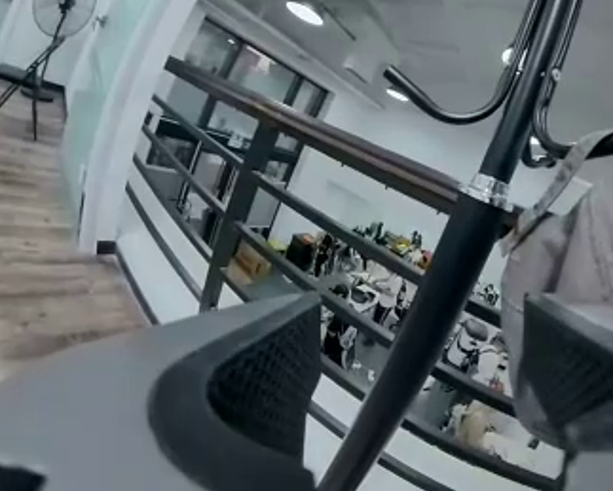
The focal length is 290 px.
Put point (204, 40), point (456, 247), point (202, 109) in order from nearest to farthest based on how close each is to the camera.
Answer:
point (456, 247)
point (204, 40)
point (202, 109)

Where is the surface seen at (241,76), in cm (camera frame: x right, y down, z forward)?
(-134.4, -288.8, 479.8)

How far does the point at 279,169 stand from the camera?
6.466m

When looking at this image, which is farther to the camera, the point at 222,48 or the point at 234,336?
the point at 222,48

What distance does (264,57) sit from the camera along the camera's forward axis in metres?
4.797

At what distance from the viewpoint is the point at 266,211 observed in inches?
262.78

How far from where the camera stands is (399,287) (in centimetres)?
614.4

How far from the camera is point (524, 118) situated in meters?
0.175

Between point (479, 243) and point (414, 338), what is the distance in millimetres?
112

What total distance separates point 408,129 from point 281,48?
9.549 ft

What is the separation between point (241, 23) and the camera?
3.780m

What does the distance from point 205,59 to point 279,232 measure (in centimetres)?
386.8

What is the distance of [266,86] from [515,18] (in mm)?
4563

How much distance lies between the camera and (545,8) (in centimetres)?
13.6

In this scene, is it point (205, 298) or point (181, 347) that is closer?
point (181, 347)

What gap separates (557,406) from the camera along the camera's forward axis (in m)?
0.059

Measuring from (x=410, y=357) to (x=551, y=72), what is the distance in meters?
0.301

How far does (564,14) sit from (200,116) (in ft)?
18.452

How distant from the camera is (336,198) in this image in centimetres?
633.0

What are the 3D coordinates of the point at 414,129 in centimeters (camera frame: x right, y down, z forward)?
(206.1, -227.1, 510.0)

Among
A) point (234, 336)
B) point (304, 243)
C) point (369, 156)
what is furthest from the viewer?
point (304, 243)

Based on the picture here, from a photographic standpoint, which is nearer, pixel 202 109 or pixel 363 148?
pixel 363 148

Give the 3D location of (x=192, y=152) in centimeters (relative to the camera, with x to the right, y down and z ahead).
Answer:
(-207.4, -151.3, 512.4)
